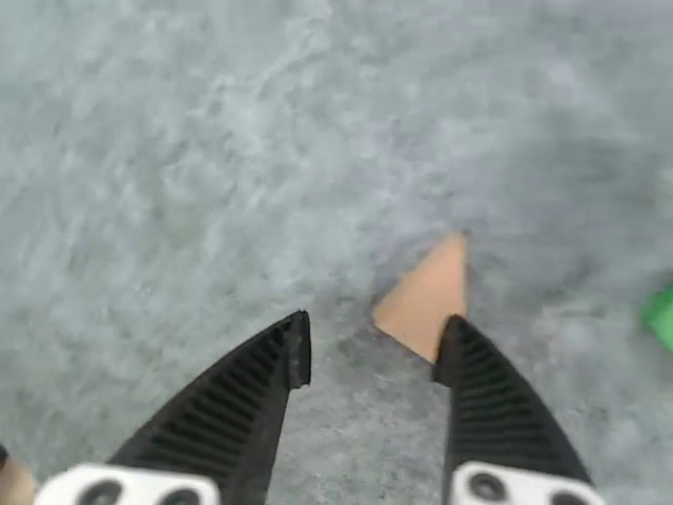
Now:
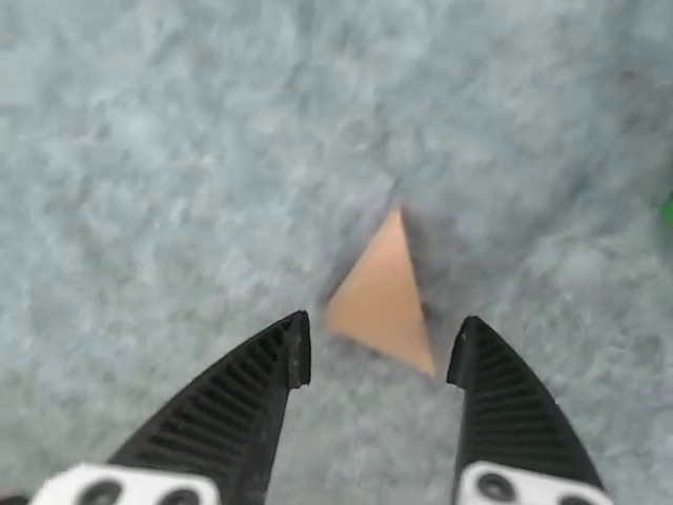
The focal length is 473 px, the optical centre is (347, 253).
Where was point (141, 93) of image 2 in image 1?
[270, 80]
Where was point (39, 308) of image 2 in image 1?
[82, 248]
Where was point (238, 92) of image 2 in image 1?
[356, 107]
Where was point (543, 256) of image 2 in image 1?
[550, 318]
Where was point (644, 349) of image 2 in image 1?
[598, 415]
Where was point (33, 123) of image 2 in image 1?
[154, 72]
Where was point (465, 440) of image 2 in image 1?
on the gripper
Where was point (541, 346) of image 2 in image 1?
hidden
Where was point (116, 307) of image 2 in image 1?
[163, 267]
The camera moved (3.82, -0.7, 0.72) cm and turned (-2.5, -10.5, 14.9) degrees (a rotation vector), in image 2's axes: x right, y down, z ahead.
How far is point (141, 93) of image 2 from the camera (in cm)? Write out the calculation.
Match in image 1: (270, 80)
Lens distortion: small
Corrected for the turn = (270, 80) rotated by (2.5, 10.5, -14.9) degrees = (312, 75)
Parallax in x = 312 - 141 = 171 px
Pixels from centre = 312 - 347 = -35 px
Depth = (focal length · move right - pixels from centre · move ahead) / parallax = (473 · 3.82 - (-35) · 0.72) / 171 = (1806.86 - (-25.2)) / 171 = 1832.06 / 171 = 10.7 cm
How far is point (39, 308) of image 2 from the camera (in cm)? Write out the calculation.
Match in image 1: (82, 248)
Lens distortion: small
Corrected for the turn = (82, 248) rotated by (2.5, 10.5, -14.9) degrees = (190, 281)
Parallax in x = 190 - 39 = 151 px
Pixels from centre = 190 - 347 = -157 px
Depth = (focal length · move right - pixels from centre · move ahead) / parallax = (473 · 3.82 - (-157) · 0.72) / 151 = (1806.86 - (-113.04)) / 151 = 1919.9 / 151 = 12.7 cm
